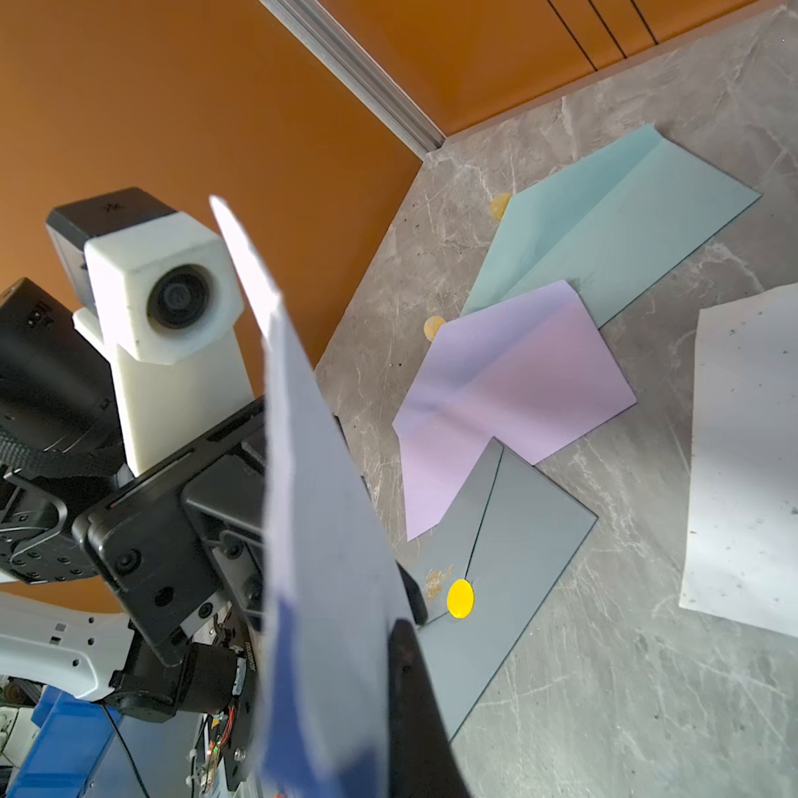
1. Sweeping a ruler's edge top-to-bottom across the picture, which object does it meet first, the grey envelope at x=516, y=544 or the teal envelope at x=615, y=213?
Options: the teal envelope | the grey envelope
the teal envelope
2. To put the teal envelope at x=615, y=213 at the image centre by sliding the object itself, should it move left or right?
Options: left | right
left
